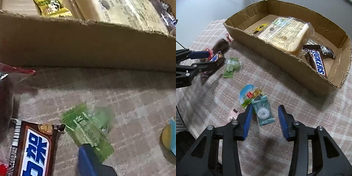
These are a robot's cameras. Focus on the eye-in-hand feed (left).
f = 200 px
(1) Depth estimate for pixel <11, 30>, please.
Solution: 115 mm
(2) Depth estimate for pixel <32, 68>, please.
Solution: 163 mm
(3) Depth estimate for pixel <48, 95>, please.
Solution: 158 mm
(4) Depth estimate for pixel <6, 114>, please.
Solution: 125 mm
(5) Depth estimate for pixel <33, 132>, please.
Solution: 122 mm
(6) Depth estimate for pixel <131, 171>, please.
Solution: 153 mm
